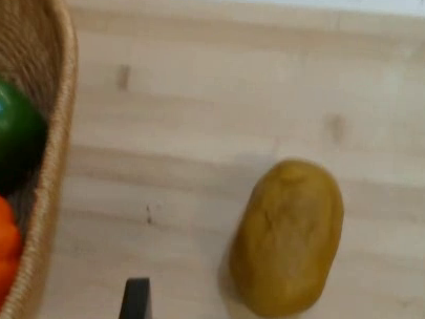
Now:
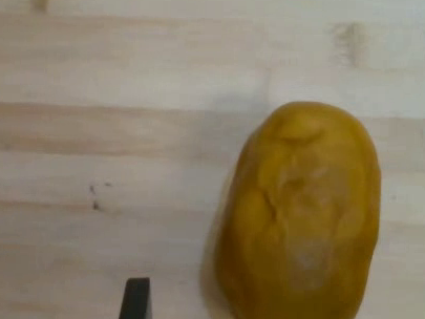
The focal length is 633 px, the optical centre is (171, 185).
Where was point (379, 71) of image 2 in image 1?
[354, 147]
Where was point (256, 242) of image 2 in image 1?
[257, 242]
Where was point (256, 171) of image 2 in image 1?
[261, 199]
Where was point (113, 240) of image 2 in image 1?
[160, 245]
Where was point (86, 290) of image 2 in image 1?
[138, 277]
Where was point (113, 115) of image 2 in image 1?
[167, 162]
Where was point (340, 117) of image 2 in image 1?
[319, 169]
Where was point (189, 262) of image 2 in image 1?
[211, 264]
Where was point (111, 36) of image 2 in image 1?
[170, 108]
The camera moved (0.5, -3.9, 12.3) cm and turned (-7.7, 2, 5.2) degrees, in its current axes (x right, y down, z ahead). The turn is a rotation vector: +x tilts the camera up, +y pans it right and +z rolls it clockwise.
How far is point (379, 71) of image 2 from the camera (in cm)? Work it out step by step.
In image 1: (354, 147)
Lens distortion: small
Corrected for the turn = (354, 147) rotated by (7.7, -2, -5.2) degrees = (325, 46)
Shift in x = 325 − 379 = -54 px
Pixels from centre = 325 − 171 = 154 px
Depth = (focal length × move right − pixels from centre × move ahead) / shift = (633 × 0.5 − 154 × 12.3) / (-54) = (316.5 − 1894.2) / (-54) = -1577.7 / (-54) = 29.2 cm
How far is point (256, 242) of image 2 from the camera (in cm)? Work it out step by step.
In image 1: (257, 242)
Lens distortion: small
Corrected for the turn = (257, 242) rotated by (7.7, -2, -5.2) degrees = (235, 150)
Shift in y = 150 − 242 = -92 px
Pixels from centre = 150 − 185 = -35 px
Depth = (focal length × move down − pixels from centre × move ahead) / shift = (633 × (-3.9) − (-35) × 12.3) / (-92) = (-2468.7 − (-430.5)) / (-92) = -2038.2 / (-92) = 22.2 cm
